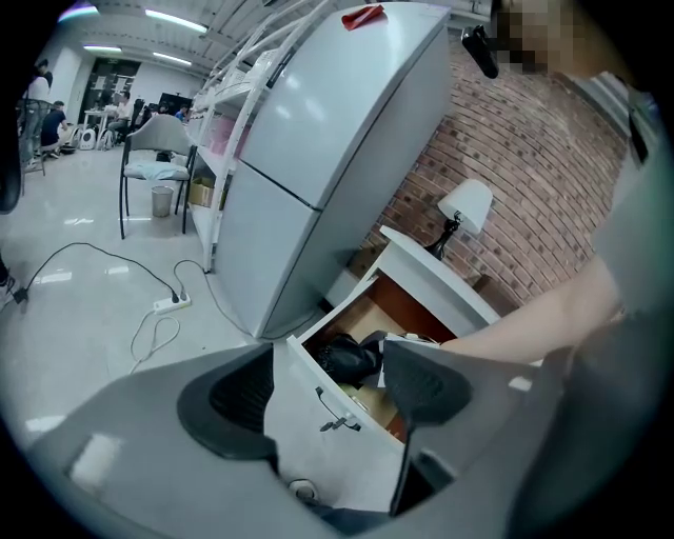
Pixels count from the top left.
Question: closest to cam between the spot at <222, 234> and the umbrella seen at <347, 358>?
Answer: umbrella seen at <347, 358>

Question: Give the depth of the spot at <407, 245> relative to the camera. Report lengths in centimeters.
Answer: 28.9

Question: What's the z-distance of the spot at <328, 246> from the camera? Report lengths in centimeters.
Answer: 60.3

Question: Distance of the spot at <222, 234> relative to the spot at <282, 195>? Report lengths in centimeters.
Answer: 48.7

Question: Let me know the depth of the spot at <277, 255>. Report lengths in centimeters.
Answer: 48.3

Question: In terms of distance to the camera, which is greater: the spot at <282, 195> or the spot at <217, 200>?
Answer: spot at <217, 200>

Question: Estimate, in the real 3D scene, the distance from the spot at <475, 275> to the umbrella seen at <347, 358>. Report lengths in centimeters.
Answer: 79.9

